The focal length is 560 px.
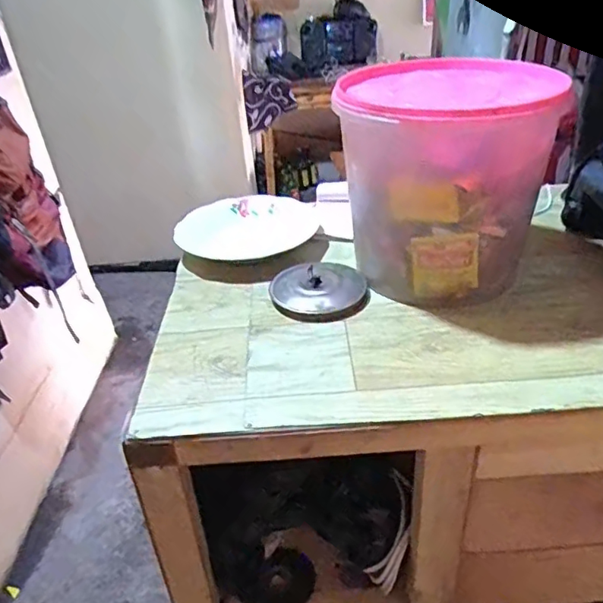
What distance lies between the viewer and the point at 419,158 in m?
0.601

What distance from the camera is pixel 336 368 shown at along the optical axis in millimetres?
591

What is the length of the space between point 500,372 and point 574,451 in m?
0.102

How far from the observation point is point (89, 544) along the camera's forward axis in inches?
65.98

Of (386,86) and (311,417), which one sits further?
(386,86)

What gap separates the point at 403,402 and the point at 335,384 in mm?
71

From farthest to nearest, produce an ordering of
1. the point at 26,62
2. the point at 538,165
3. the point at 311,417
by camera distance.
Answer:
the point at 26,62
the point at 538,165
the point at 311,417

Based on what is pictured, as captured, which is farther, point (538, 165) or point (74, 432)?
point (74, 432)

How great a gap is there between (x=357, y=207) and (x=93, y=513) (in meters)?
1.409

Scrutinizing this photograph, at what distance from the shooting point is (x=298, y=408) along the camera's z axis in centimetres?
54.6

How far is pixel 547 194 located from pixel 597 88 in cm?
23.3

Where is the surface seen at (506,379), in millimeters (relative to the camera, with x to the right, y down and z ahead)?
(205, 78, 563)

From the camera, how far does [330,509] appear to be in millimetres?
681

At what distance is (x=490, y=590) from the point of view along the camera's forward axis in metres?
0.694

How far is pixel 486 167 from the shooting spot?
1.928ft

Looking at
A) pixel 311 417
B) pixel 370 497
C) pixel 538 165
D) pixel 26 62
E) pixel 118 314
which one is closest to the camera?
pixel 311 417

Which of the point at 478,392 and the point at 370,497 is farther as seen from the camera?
the point at 370,497

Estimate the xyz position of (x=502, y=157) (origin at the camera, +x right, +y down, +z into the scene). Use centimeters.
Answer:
(20.9, -15.0, 58.5)

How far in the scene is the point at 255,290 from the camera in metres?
0.734

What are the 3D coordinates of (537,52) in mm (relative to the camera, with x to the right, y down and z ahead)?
(431, -455, 1026)

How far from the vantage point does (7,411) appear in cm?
161.3

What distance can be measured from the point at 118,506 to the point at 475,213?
4.955 ft

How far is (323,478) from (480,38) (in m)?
1.010
